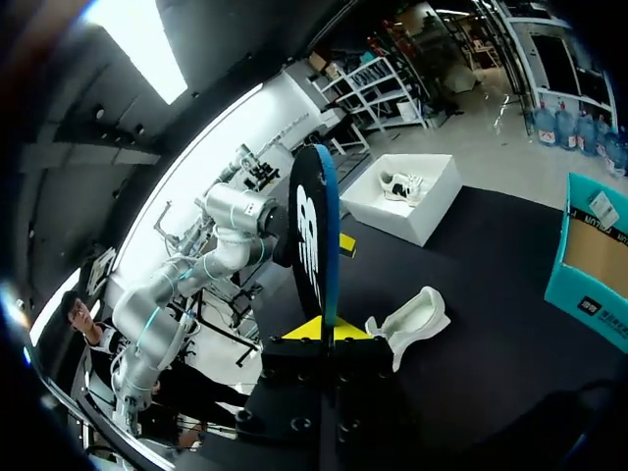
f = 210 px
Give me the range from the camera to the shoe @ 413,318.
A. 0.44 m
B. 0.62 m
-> A. 0.44 m
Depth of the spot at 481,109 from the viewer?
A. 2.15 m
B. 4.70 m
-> A. 2.15 m
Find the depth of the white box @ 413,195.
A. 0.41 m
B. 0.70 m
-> B. 0.70 m
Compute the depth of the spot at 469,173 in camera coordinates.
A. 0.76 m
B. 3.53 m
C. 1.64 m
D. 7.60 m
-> C. 1.64 m
